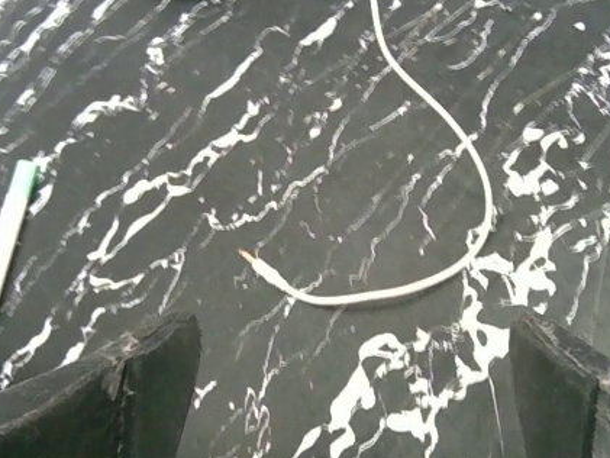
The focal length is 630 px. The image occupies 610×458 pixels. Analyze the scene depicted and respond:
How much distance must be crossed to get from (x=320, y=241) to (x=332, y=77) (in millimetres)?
118

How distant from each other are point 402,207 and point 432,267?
4.0 cm

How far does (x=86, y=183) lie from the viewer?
0.463 meters

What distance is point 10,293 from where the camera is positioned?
1.451ft

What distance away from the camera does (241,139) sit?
41.2cm

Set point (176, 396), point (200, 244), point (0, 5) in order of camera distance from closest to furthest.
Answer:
1. point (176, 396)
2. point (200, 244)
3. point (0, 5)

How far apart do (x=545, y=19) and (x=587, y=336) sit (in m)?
0.190

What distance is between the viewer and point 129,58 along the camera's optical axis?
1.693 feet

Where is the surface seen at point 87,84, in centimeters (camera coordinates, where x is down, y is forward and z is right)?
(-11.3, 52.4, -16.9)

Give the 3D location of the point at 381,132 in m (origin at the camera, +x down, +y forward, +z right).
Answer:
(-0.055, 0.361, 0.045)

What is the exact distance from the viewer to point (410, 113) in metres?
0.358

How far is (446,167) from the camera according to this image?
0.329 meters

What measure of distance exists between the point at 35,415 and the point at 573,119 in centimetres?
29.0

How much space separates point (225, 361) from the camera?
0.334 m

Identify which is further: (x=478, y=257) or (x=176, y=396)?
(x=478, y=257)

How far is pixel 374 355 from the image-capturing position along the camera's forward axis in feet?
0.972

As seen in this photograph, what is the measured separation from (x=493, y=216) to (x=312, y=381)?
120mm

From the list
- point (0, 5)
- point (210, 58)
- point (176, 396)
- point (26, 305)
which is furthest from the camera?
point (0, 5)

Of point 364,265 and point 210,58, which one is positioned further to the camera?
point 210,58

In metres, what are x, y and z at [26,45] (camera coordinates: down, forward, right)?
(-0.164, 0.601, -0.246)

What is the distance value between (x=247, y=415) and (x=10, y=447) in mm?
245

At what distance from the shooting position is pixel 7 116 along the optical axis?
0.555 meters

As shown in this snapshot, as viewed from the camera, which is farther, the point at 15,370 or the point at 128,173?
the point at 128,173
